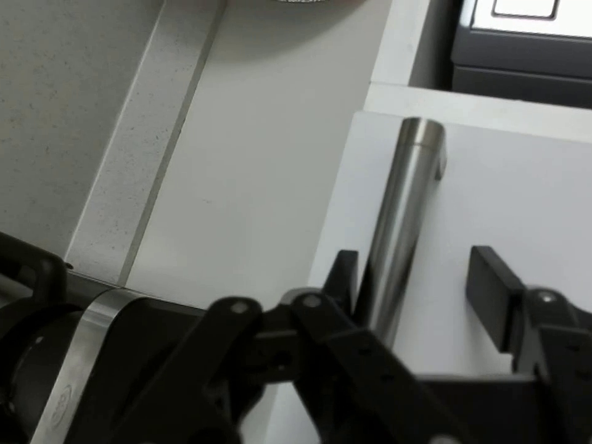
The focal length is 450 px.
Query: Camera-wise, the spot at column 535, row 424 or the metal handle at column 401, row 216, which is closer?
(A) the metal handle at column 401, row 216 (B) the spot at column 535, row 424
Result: (B)
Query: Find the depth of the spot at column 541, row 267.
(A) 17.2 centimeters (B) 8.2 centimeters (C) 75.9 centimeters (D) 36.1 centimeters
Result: (A)
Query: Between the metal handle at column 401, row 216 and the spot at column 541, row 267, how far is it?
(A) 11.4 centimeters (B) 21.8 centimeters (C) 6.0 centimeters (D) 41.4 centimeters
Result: (C)
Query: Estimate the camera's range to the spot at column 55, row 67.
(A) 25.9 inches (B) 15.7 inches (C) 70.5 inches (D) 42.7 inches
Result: (A)
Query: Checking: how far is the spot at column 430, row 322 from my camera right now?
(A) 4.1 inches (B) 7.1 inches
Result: (B)
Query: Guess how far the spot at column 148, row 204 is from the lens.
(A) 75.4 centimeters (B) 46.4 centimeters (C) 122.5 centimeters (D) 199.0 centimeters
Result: (A)
